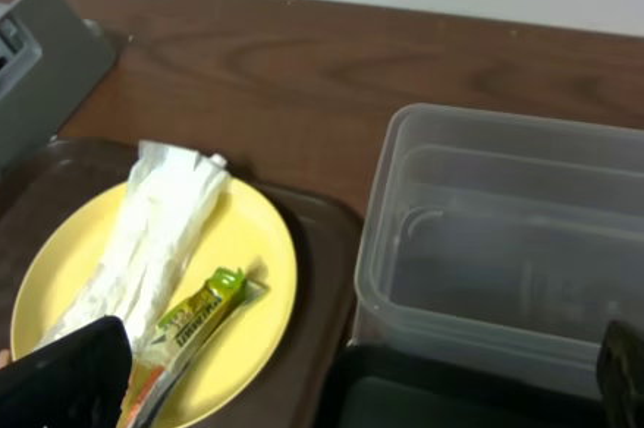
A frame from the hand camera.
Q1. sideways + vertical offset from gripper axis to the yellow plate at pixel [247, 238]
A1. 8.3 centimetres left, 10.8 centimetres down

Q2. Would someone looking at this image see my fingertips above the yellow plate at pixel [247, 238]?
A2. No

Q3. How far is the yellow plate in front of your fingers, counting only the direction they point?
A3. About 23.0 centimetres

